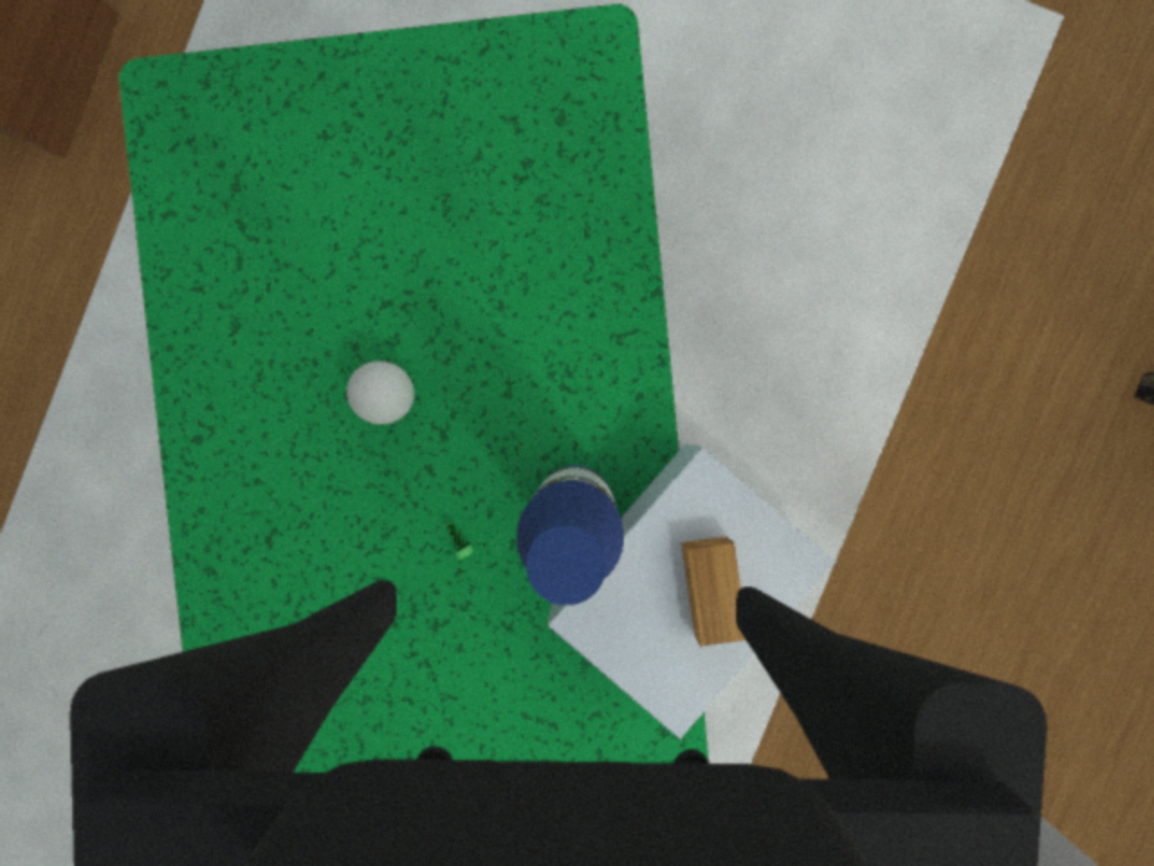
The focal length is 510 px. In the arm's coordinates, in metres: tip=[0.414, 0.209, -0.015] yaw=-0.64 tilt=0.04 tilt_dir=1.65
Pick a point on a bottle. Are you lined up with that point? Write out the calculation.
Bottle: at (568, 543)
Going straight down, the gripper lands at: (570, 567)
Error right in the picture ≈ -0.001 m
Error up in the picture ≈ 0.008 m
Picture right, in the arm's axes = (cos(yaw), sin(yaw)) = (cos(-0.64), sin(-0.64)) = (0.802, -0.597)
Picture up, in the arm's axes = (-sin(yaw), cos(yaw)) = (0.597, 0.802)
Move = error right · picture right + error up · picture up = -0.001 · (0.802, -0.597) + 0.008 · (0.597, 0.802) = (0.004, 0.007) m
New position = tip + move = (0.414, 0.209) + (0.004, 0.007) = (0.418, 0.216) m
Distance to move = √(0.004² + 0.007²) = 0.008 m
Lined up (within 0.02 m)? 0.008 < 0.02, so yes
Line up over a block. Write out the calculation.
Block: at (713, 589)
Going straight down, the gripper lands at: (570, 567)
Error right in the picture ≈ 0.076 m
Error up in the picture ≈ -0.035 m
Picture right, in the arm's axes = (cos(yaw), sin(yaw)) = (cos(-0.64), sin(-0.64)) = (0.802, -0.597)
Picture up, in the arm's axes = (-sin(yaw), cos(yaw)) = (0.597, 0.802)
Move = error right · picture right + error up · picture up = 0.076 · (0.802, -0.597) + (-0.035) · (0.597, 0.802) = (0.040, -0.073) m
New position = tip + move = (0.414, 0.209) + (0.040, -0.073) = (0.454, 0.136) m
Distance to move = √(0.040² + (-0.073)²) = 0.083 m
Lined up before moving (within 0.02 m)? 0.083 ≥ 0.02, so no
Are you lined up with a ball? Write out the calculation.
Ball: at (381, 392)
Going straight down, the gripper lands at: (570, 567)
Error right in the picture ≈ -0.119 m
Error up in the picture ≈ 0.070 m
Picture right, in the arm's axes = (cos(yaw), sin(yaw)) = (cos(-0.64), sin(-0.64)) = (0.802, -0.597)
Picture up, in the arm's axes = (-sin(yaw), cos(yaw)) = (0.597, 0.802)
Move = error right · picture right + error up · picture up = -0.119 · (0.802, -0.597) + 0.070 · (0.597, 0.802) = (-0.054, 0.127) m
New position = tip + move = (0.414, 0.209) + (-0.054, 0.127) = (0.360, 0.336) m
Distance to move = √((-0.054)² + 0.127²) = 0.138 m
Lined up (within 0.02 m)? 0.138 ≥ 0.02, so no
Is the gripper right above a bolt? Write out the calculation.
Bolt: at (458, 542)
Going straight down, the gripper lands at: (570, 567)
Error right in the picture ≈ -0.078 m
Error up in the picture ≈ -0.027 m (as if seen from straight overhead; perspective puts the point's pixel above the landing spot)
Picture right, in the arm's axes = (cos(yaw), sin(yaw)) = (cos(-0.64), sin(-0.64)) = (0.802, -0.597)
Picture up, in the arm's axes = (-sin(yaw), cos(yaw)) = (0.597, 0.802)
Move = error right · picture right + error up · picture up = -0.078 · (0.802, -0.597) + (-0.027) · (0.597, 0.802) = (-0.079, 0.025) m
New position = tip + move = (0.414, 0.209) + (-0.079, 0.025) = (0.335, 0.234) m
Distance to move = √((-0.079)² + 0.025²) = 0.083 m
Lined up (within 0.02 m)? 0.083 ≥ 0.02, so no
